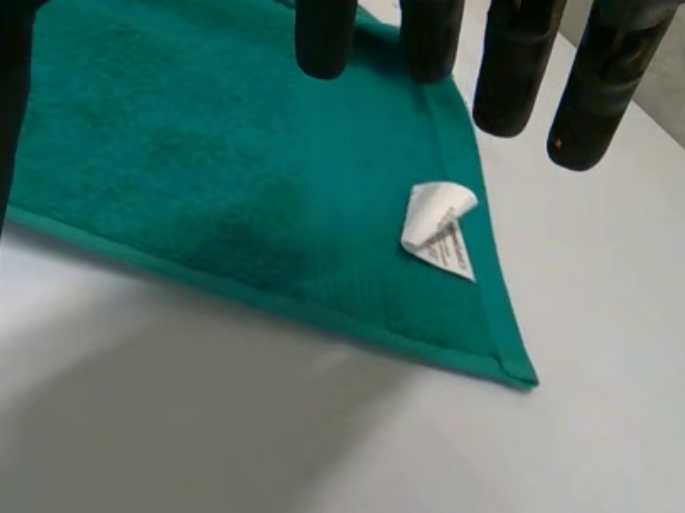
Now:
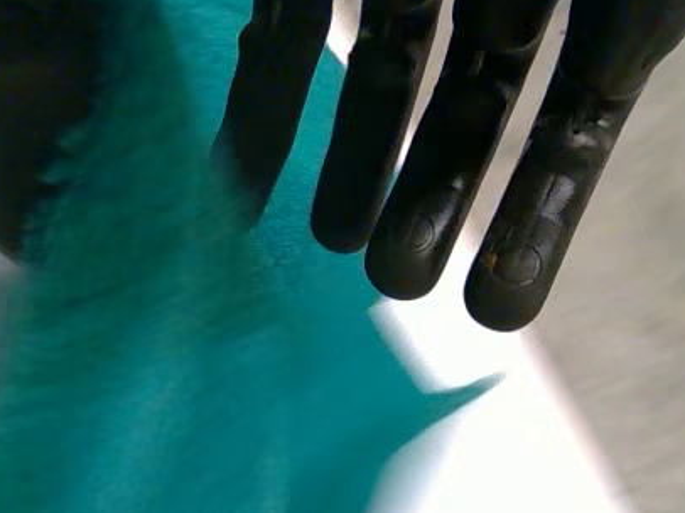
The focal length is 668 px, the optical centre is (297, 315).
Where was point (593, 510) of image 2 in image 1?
out of view
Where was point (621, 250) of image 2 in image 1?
out of view
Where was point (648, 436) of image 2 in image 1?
out of view
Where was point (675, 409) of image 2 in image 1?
out of view
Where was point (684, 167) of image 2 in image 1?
out of view
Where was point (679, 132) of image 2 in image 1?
out of view
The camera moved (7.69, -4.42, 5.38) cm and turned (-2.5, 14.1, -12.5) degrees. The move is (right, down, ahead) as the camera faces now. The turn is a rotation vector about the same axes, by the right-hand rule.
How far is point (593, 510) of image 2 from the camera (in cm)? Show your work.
In image 1: out of view, so can't triangulate
Estimated depth ≈ 58.5 cm
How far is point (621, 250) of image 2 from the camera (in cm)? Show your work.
In image 1: out of view, so can't triangulate
Estimated depth ≈ 57.1 cm
